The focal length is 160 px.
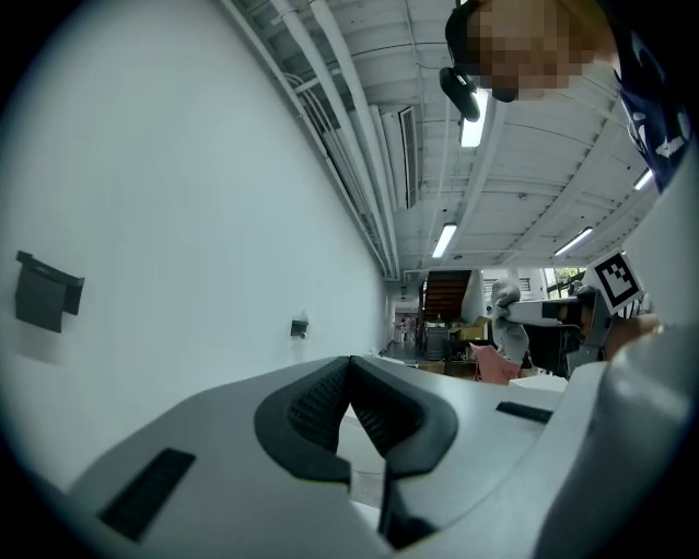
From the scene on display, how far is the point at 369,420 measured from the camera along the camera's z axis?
0.083 m

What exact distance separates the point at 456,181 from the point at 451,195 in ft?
0.973

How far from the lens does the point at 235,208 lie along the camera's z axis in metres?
0.650

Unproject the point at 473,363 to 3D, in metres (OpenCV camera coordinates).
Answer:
(2.928, 2.014, 3.146)

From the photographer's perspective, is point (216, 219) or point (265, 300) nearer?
point (216, 219)

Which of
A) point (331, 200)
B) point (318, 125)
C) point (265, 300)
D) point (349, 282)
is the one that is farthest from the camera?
point (349, 282)

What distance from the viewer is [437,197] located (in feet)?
6.636

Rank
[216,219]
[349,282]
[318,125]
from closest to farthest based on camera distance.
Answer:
[216,219]
[318,125]
[349,282]

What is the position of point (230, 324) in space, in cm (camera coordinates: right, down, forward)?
(-53.2, 20.3, 63.3)

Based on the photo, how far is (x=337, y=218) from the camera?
1.786 meters

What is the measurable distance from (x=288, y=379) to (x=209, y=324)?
0.721 metres

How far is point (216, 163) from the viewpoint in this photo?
511 millimetres

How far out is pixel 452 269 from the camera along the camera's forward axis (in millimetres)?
4225

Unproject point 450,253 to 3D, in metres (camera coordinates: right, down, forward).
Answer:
(2.456, -0.635, 3.644)

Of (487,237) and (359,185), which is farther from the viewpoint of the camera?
(487,237)

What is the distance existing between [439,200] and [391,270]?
2375 millimetres

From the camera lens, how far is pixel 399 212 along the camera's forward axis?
2.691 meters

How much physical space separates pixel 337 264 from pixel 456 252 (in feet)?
11.036

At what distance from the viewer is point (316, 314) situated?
4.392 feet

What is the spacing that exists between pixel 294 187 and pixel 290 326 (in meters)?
0.971

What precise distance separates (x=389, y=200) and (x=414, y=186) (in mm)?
354

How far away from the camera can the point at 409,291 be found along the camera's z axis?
15.568ft

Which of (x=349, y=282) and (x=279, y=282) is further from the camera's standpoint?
(x=349, y=282)
